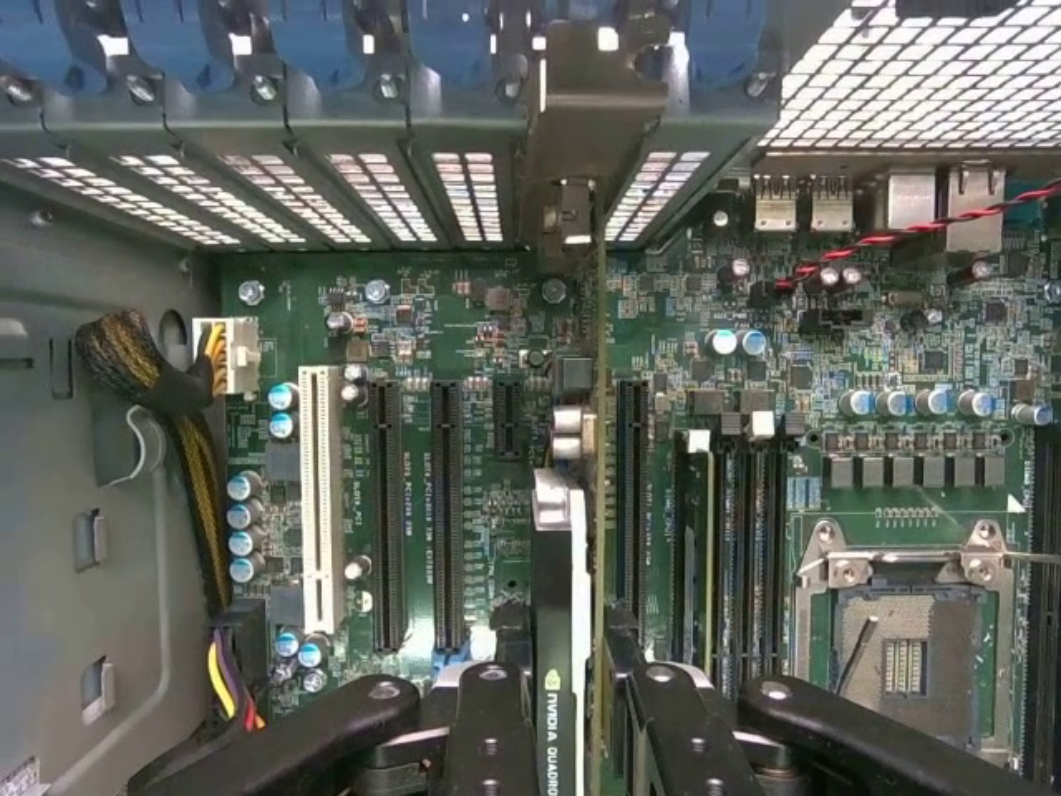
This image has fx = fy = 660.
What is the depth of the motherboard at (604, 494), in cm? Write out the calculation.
True size ~ 27.3 cm
Endpoints: (229, 494), (1035, 494)
Size in pixels = 1035 - 229 = 806 px
Depth = focal length * true size / size in pixels = 660 * 27.3 / 806 = 22.4 cm
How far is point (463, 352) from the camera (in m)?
0.218
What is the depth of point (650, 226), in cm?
18.7
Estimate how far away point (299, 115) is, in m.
0.108
